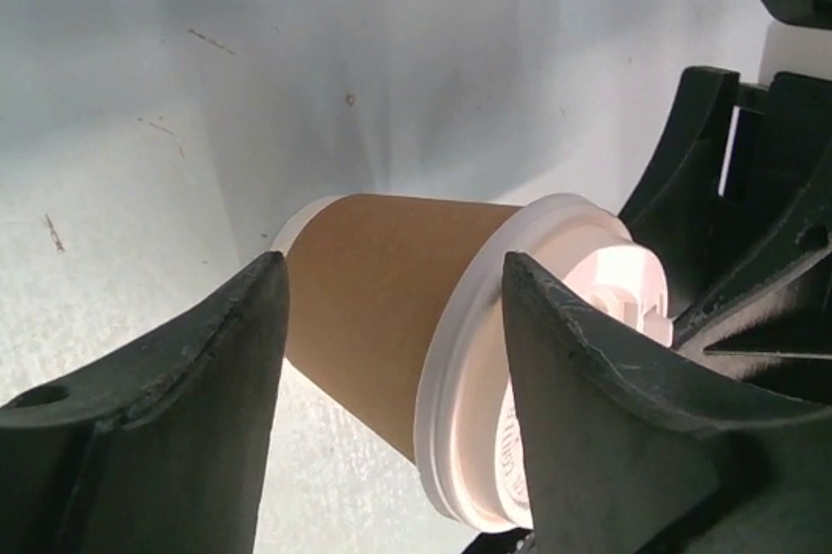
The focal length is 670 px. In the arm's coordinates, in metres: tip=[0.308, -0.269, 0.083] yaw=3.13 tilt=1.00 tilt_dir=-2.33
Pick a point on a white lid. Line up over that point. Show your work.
White lid: at (559, 230)
Going straight down, the gripper lands at: (210, 209)
Gap right in the picture ≈ 0.041 m
Gap up in the picture ≈ 0.003 m
Picture right, in the arm's axes = (cos(yaw), sin(yaw)) = (cos(3.13), sin(3.13)) = (-1.000, 0.012)
Picture up, in the arm's axes = (-sin(yaw), cos(yaw)) = (-0.012, -1.000)
Move = gap right × picture right + gap up × picture up = 0.041 × (-1.000, 0.012) + 0.003 × (-0.012, -1.000) = (-0.041, -0.003) m
Target = tip + move = (0.308, -0.269) + (-0.041, -0.003) = (0.267, -0.272) m
Length of the move = √((-0.041)² + (-0.003)²) = 0.041 m
Lined up before moving (within 0.02 m)? 0.041 ≥ 0.02, so no
